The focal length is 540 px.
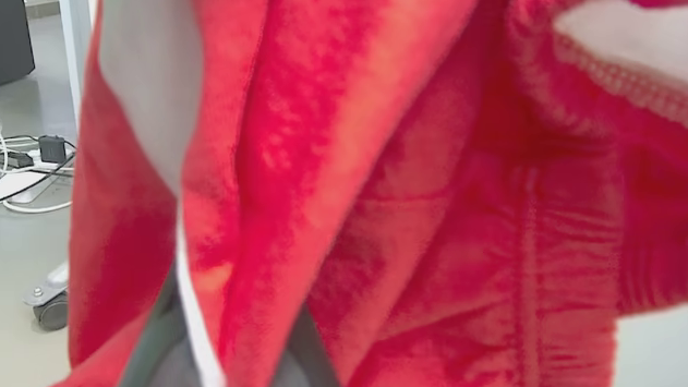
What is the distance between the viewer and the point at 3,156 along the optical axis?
3.880 feet

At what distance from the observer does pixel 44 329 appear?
741 millimetres

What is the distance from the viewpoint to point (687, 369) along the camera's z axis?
0.605 metres

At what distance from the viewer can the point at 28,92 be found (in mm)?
1730
